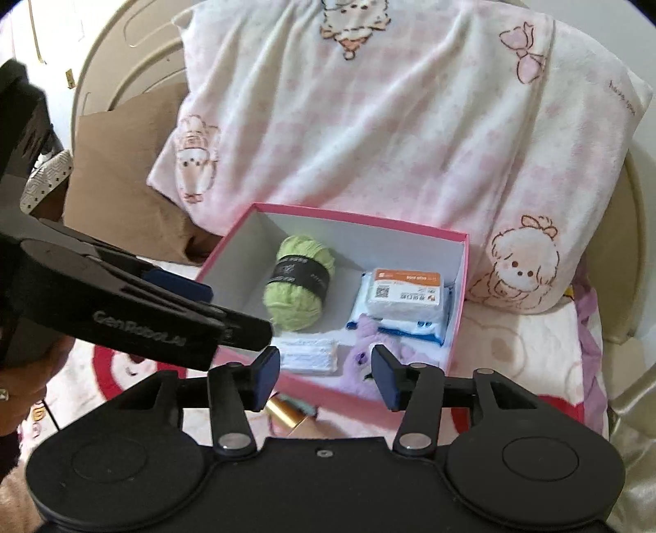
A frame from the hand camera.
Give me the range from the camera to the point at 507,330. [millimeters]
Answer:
335
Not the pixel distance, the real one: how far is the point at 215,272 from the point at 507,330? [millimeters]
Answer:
372
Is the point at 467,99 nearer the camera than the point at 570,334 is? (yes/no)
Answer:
yes
